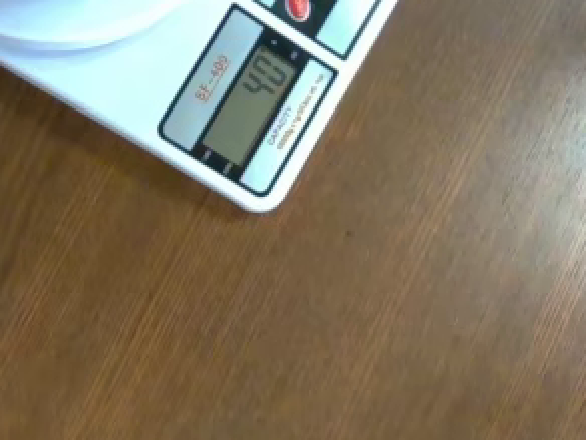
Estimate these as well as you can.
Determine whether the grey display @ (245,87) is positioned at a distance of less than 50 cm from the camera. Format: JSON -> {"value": true}
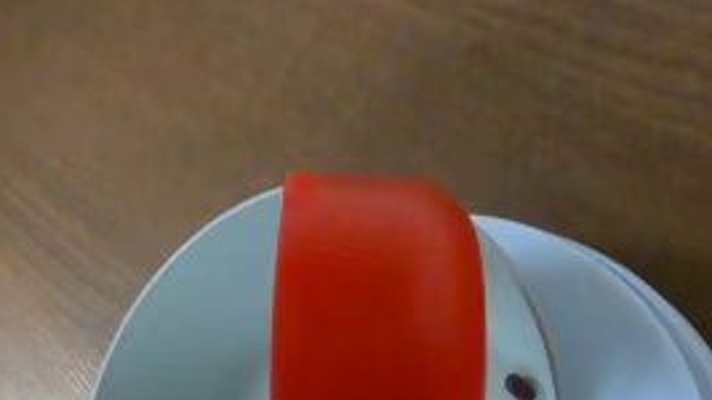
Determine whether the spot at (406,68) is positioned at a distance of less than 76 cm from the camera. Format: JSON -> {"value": true}
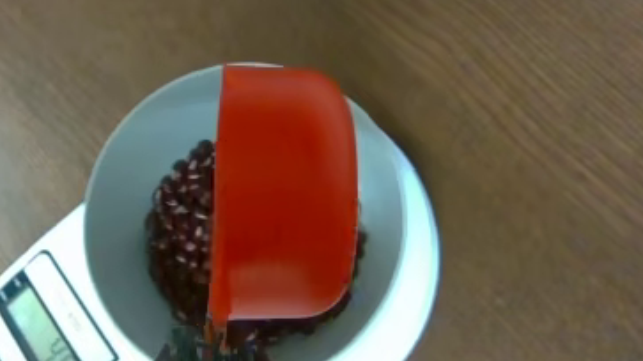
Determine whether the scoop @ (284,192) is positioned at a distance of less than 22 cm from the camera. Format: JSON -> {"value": true}
